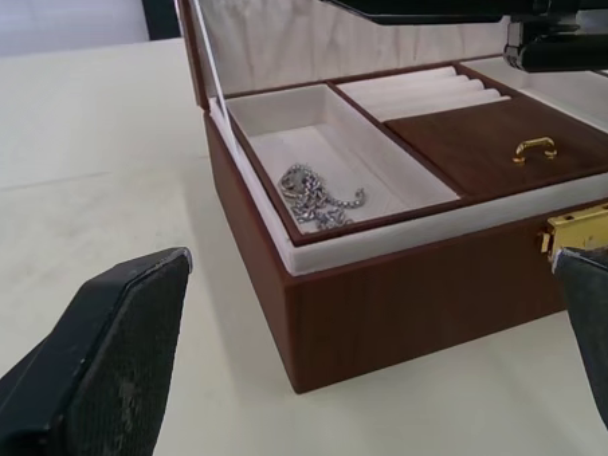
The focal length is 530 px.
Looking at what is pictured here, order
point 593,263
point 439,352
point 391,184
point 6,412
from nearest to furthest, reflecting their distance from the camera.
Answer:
point 6,412
point 593,263
point 439,352
point 391,184

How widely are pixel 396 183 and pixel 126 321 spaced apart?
17.9 cm

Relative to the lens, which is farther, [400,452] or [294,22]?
[294,22]

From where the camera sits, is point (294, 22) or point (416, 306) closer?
point (416, 306)

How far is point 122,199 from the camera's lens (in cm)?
32.7

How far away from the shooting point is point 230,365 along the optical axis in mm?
201

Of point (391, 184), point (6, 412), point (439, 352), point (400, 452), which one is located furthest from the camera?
point (391, 184)

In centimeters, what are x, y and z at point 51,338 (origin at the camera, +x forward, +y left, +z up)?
(6.8, 3.2, -1.4)

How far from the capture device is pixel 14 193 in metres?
0.34

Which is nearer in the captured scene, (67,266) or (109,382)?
(109,382)

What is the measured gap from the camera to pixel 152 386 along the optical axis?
0.269 ft

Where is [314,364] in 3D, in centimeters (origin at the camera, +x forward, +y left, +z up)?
(18.4, -0.4, -4.7)

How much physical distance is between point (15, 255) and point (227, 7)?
0.18 metres

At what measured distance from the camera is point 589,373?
0.292 ft

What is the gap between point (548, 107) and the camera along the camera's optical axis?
0.832ft

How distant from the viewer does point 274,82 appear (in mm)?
327

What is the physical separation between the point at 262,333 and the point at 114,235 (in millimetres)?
119

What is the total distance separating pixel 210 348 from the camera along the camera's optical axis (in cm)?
21.0

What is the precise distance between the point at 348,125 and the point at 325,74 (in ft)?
0.21

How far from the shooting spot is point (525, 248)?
0.621 ft

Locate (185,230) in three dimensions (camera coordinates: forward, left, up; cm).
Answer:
(29.1, 6.4, -0.1)

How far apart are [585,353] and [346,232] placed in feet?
0.30

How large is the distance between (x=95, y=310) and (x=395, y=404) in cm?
13.1
